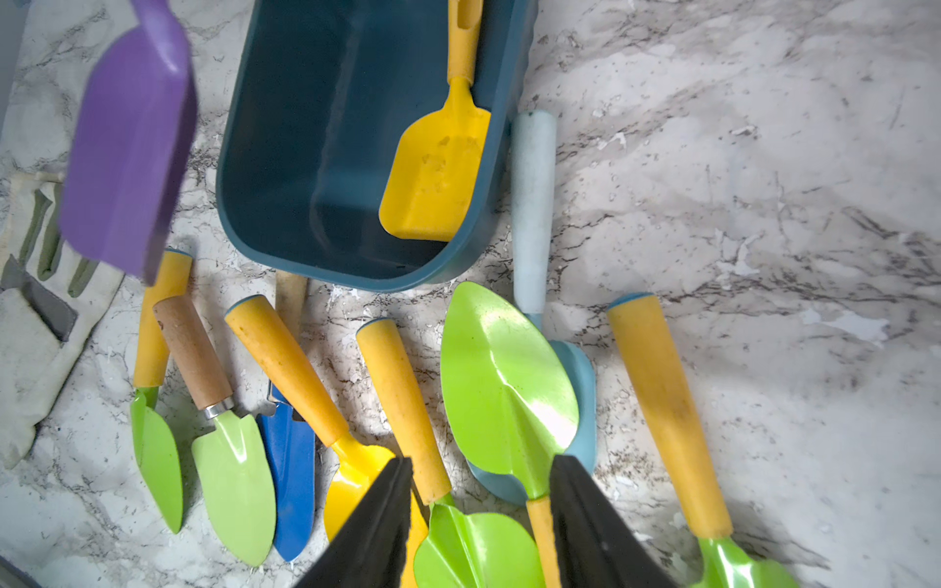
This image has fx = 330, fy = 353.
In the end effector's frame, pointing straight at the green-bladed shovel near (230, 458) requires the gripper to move down.
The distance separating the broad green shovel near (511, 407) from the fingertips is 3.6 inches.
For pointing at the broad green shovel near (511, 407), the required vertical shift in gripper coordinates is down.
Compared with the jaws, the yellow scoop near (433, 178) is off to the left.
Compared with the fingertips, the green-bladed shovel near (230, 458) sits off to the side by 7.2 inches left.
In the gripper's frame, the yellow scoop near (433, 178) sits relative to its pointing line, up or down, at 2.1 inches up.
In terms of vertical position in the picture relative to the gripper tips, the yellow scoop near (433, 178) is further up.
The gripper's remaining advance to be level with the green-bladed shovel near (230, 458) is 4.1 inches.
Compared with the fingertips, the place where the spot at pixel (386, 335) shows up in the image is higher.
